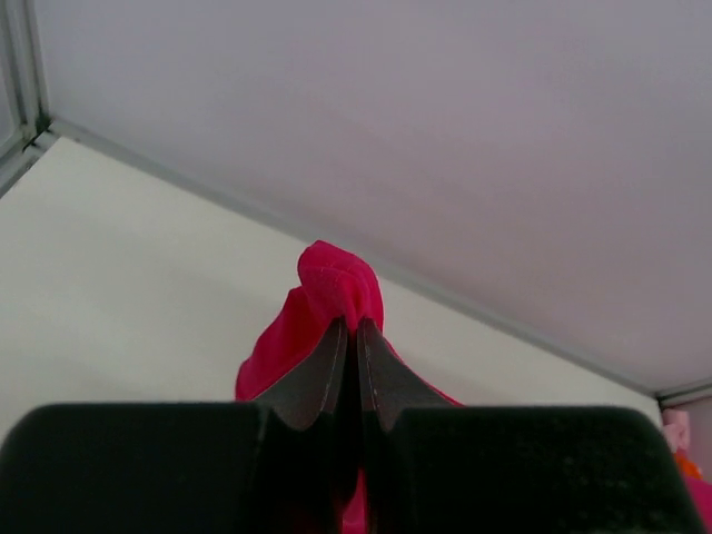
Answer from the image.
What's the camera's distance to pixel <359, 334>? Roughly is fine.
Approximately 12 cm.
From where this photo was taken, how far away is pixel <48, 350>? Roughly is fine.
Approximately 43 cm.
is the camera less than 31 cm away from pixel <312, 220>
No.
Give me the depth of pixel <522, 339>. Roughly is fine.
Approximately 76 cm.
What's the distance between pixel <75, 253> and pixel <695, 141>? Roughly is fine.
Approximately 68 cm.
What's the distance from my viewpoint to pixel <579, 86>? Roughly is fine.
Approximately 42 cm.
